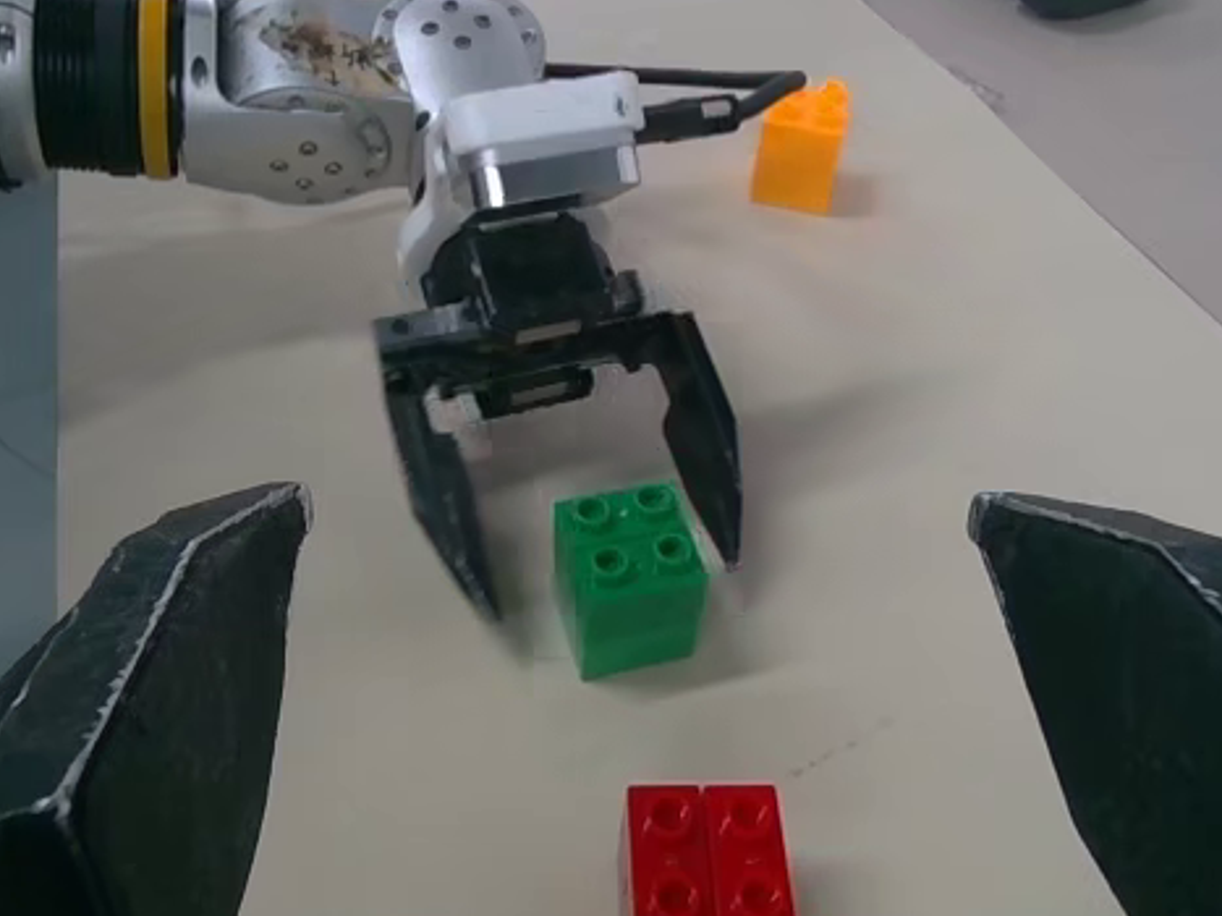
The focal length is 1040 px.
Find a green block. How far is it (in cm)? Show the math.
Pixel: (624, 556)
Edge pixels: (613, 493), (647, 663)
Apparent size = sqrt((647 - 613)^2 + (663 - 493)^2) = 173 px
Actual size: about 4.4 cm
Distance from the camera = focal length * actual size / apparent size = 1040 * 4.4 / 173 = 26.5 cm
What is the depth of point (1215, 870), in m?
0.070
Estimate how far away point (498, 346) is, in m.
0.274
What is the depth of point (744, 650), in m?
0.270
